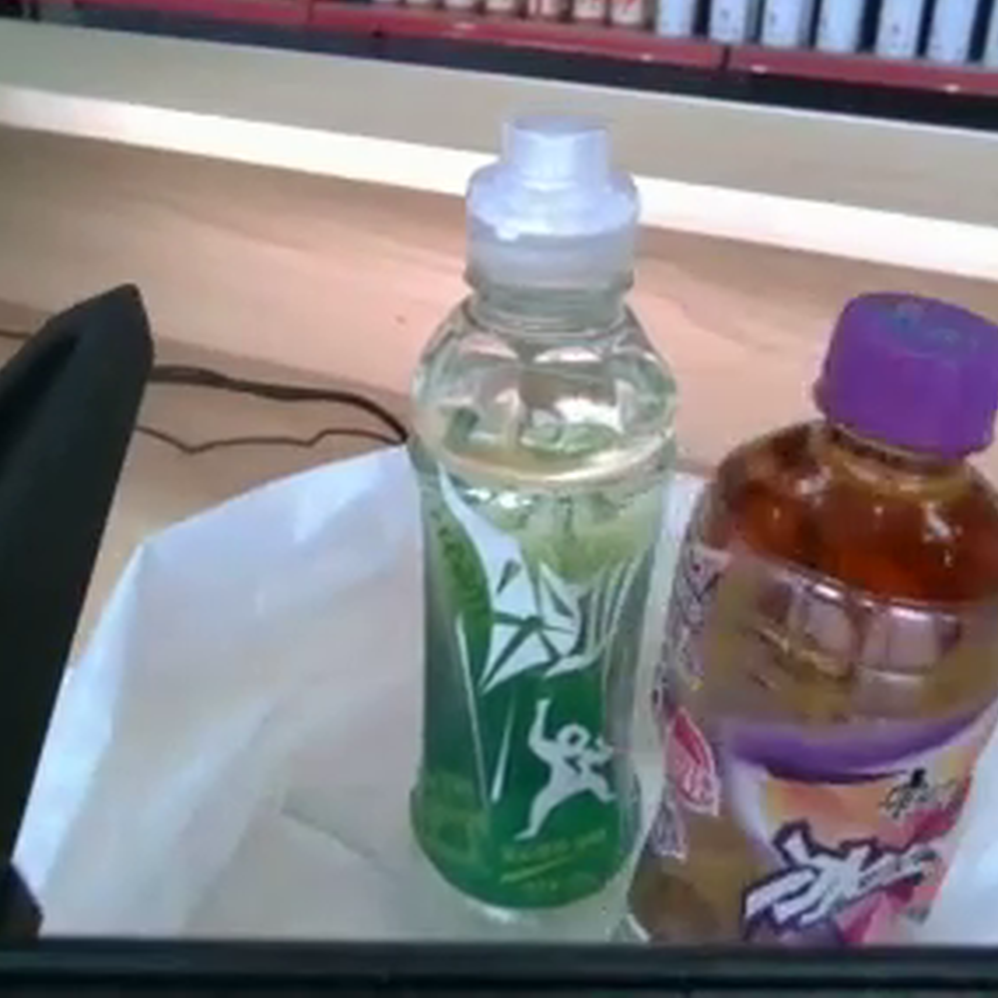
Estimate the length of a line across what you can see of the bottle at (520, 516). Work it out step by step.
Actual size ~ 5.1 cm
Edges: (421, 516), (660, 516)
Size in pixels = 660 - 421 = 239 px
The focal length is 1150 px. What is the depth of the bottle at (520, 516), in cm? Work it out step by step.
Distance from the camera = focal length * actual size / size in pixels = 1150 * 5.1 / 239 = 24.5 cm
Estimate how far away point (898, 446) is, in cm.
16.0
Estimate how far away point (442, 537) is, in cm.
25.1
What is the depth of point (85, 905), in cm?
25.9
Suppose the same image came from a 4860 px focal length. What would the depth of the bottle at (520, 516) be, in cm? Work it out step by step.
Distance from the camera = focal length * actual size / size in pixels = 4860 * 5.1 / 239 = 103.7 cm
